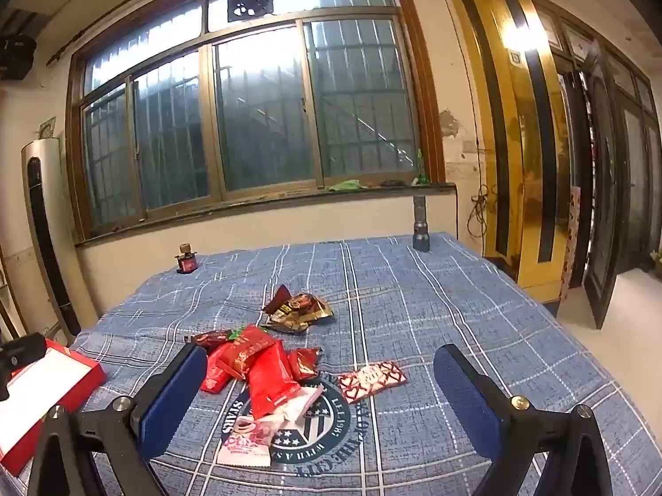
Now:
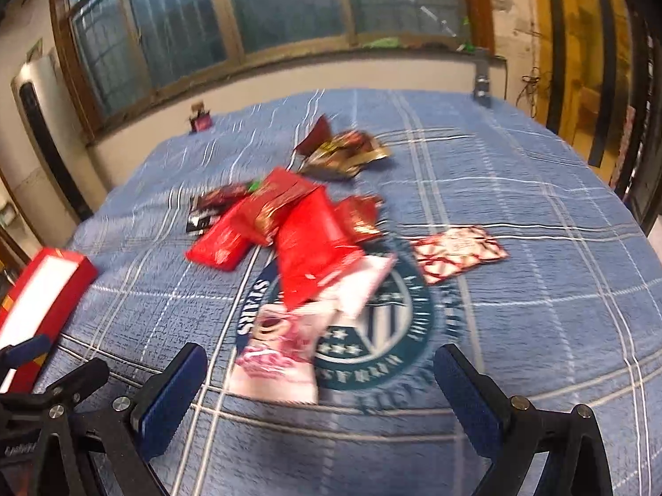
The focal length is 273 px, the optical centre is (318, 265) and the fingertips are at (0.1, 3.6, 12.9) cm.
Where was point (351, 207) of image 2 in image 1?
[298, 355]
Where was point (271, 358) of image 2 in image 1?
[244, 442]
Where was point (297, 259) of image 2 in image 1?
[261, 389]
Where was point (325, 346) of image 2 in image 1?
[277, 440]
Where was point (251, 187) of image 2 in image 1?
[231, 335]
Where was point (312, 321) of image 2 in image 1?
[269, 425]
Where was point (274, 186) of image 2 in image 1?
[247, 340]
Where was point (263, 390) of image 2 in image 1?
[239, 461]
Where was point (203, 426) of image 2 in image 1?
[198, 484]
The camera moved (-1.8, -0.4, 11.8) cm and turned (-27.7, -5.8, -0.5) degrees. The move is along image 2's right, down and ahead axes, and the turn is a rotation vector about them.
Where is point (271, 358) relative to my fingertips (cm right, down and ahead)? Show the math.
Same point in image 1: (244, 442)
Lens distortion: too large to triangulate
Depth ≈ 14.1 cm
Right of the camera ≈ -2.6 cm
Down from the camera ≈ 5.0 cm
Offset = (right, down, depth) - fingertips = (-2.6, 5.0, 14.1) - (0.1, 3.6, 12.9) = (-2.7, 1.4, 1.2) cm
Would the fingertips close on that exact spot? maybe
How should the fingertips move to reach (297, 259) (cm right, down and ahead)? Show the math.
Same point in image 1: (261, 389)
Lens distortion: too large to triangulate
Depth ≈ 19.6 cm
Right of the camera = (x - centre x) × depth / focal length = (297 - 318) × 19.6 / 273 = -1.5 cm
Down from the camera = (y - centre y) × depth / focal length = (259 - 265) × 19.6 / 273 = -0.4 cm
Offset = (right, down, depth) - fingertips = (-1.5, -0.4, 19.6) - (0.1, 3.6, 12.9) = (-1.6, -4.0, 6.7) cm
Would the fingertips close on that exact spot? no
